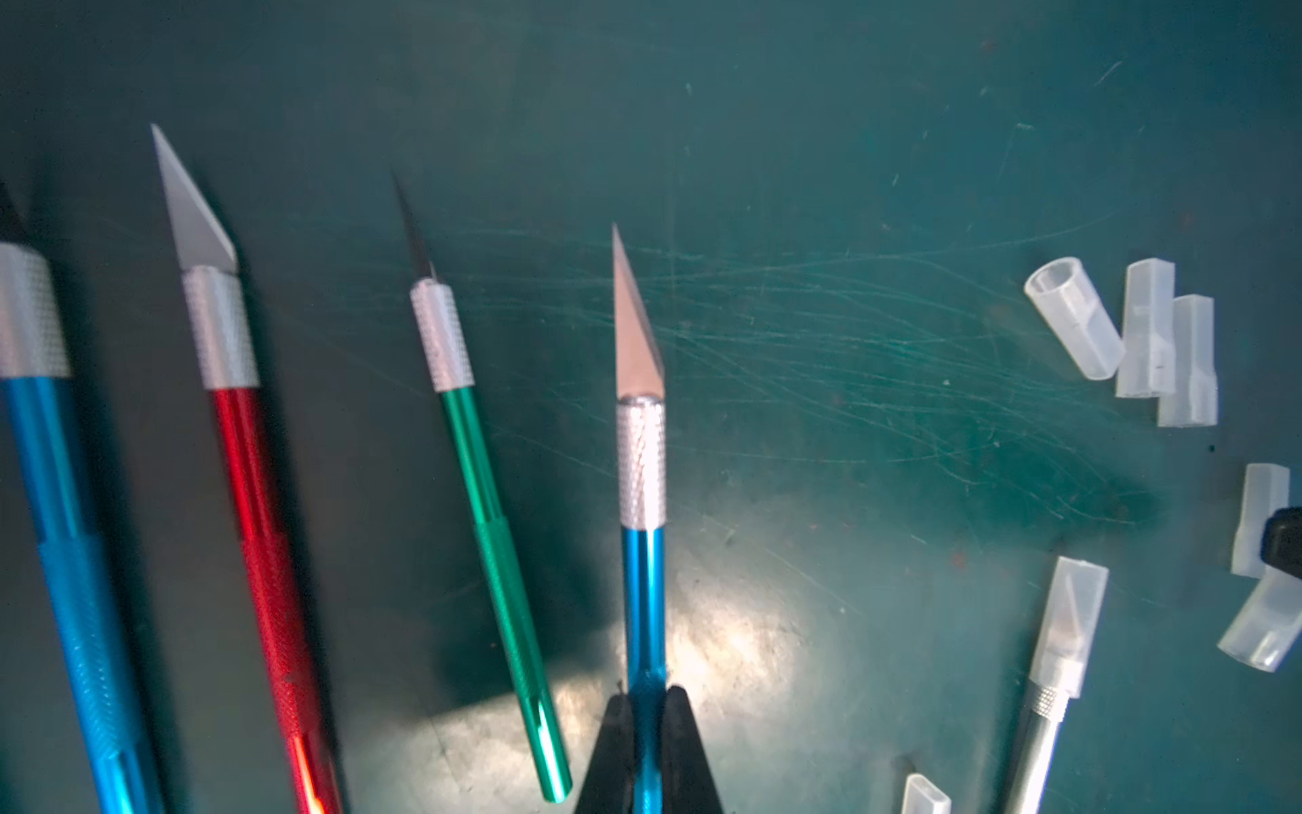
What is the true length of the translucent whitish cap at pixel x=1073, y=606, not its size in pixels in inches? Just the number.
1.5
